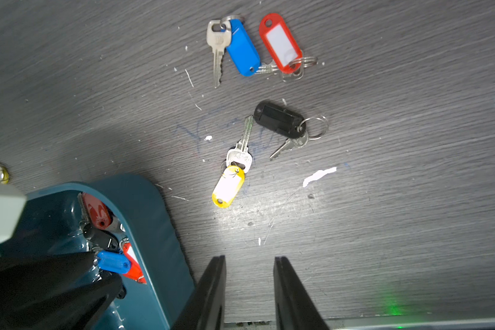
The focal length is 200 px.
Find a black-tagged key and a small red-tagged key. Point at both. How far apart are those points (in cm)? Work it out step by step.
Black-tagged key: at (277, 118), depth ≈ 18.3 cm
Small red-tagged key: at (280, 44), depth ≈ 16.9 cm
Gap in the image plane ≈ 5.5 cm
Depth gap = 18.3 − 16.9 = 1.4 cm
Distance = √(gap in the image plane² + depth gap²) = √(5.5² + 1.4²) = 5.7 cm
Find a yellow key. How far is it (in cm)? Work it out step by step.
Location: (230, 182)
Opposite edges: (218, 181), (238, 191)
Size in pixels = √((238 − 218)² + (191 − 181)²) = 22 px
Actual size ≈ 2.3 cm
Depth = focal length × actual size / size in pixels = 200 × 2.3 / 22 = 20.9 cm
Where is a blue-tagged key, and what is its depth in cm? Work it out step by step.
Location: (242, 51)
Opposite edges: (229, 53), (251, 41)
Size in pixels = √((251 − 229)² + (53 − 41)²) = 25 px
Actual size ≈ 2.1 cm
Depth = focal length × actual size / size in pixels = 200 × 2.1 / 25 = 16.8 cm
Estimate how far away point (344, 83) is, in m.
0.170
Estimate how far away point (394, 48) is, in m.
0.158
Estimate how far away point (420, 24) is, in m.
0.152
